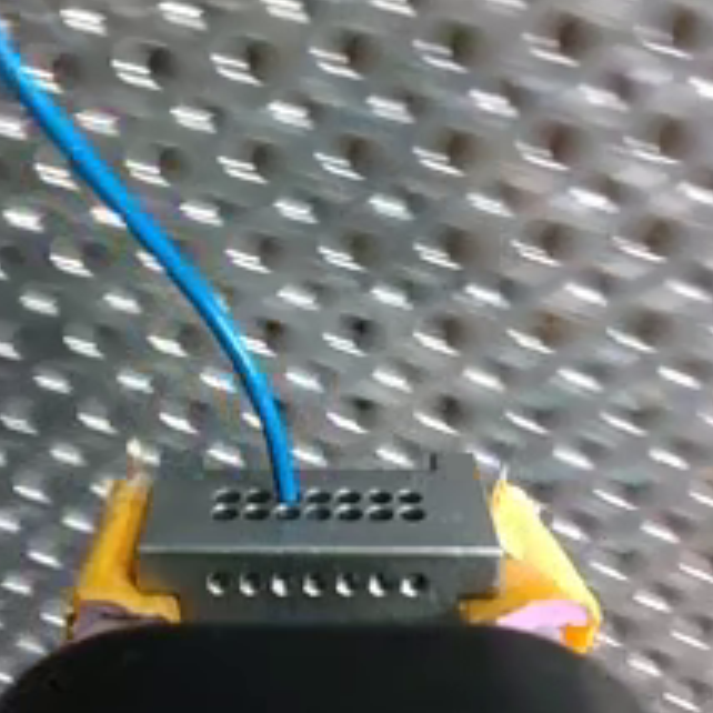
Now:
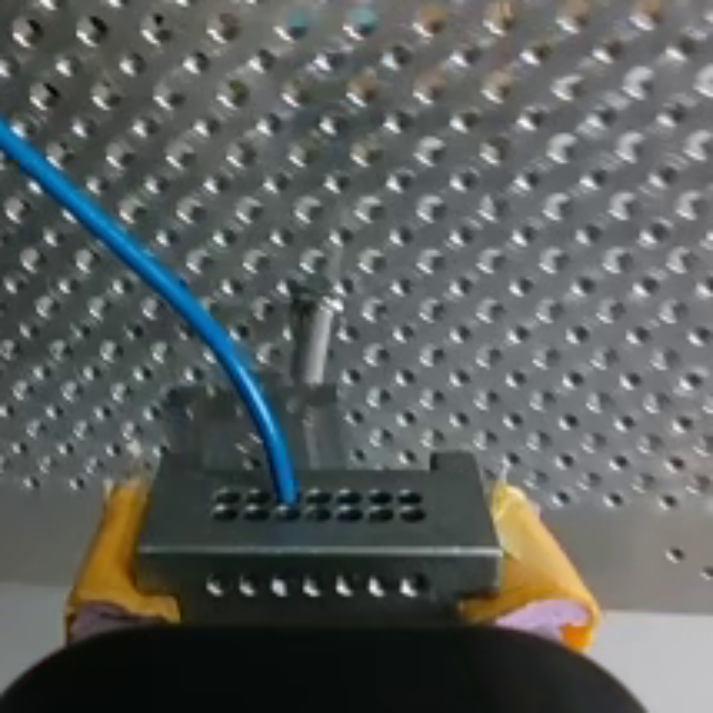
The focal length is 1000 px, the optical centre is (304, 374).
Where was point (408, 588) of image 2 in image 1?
moved
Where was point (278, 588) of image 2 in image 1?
moved
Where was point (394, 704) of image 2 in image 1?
on the gripper
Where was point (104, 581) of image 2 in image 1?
on the gripper
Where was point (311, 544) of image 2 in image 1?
moved
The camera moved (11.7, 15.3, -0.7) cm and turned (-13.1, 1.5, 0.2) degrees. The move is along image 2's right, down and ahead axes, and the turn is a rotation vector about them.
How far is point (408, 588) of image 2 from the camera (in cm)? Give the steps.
Same point in image 1: it moved, so can't triangulate
Estimated depth: about 11.6 cm
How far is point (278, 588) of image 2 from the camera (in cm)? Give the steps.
Same point in image 1: it moved, so can't triangulate
Estimated depth: about 11.5 cm
